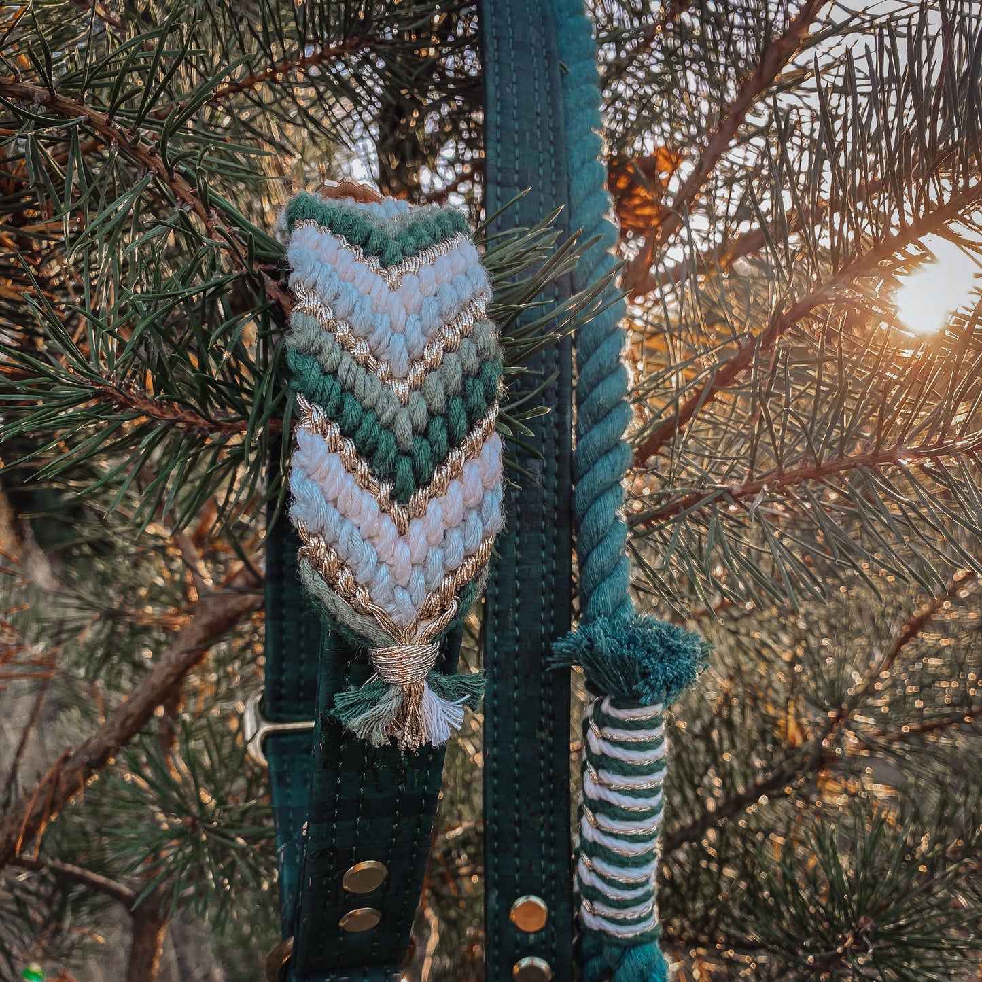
Please report the distance between the lens and the teal tassel seen at [635, 657]. In meters, please. Return JSON.
=> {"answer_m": 0.247}
what is distance of the macrame feather charm to the camera
In meters, please. Return JSON.
=> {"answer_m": 0.223}
Is the surface at [77, 207] farther from the camera than the surface at [739, 507]? Return JSON.
=> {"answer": false}
What's the camera's distance to the surface at [756, 75]? In meters, please. Return JSON.
=> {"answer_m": 0.308}
Depth to the surface at [530, 524], please. In meters, please. Return JSON.
=> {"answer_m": 0.271}
Roughly how far is the macrame feather charm seen at [394, 445] from the teal tassel seen at [635, 657] in the actual scene? In meters, please. Return JSON.
=> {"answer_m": 0.075}
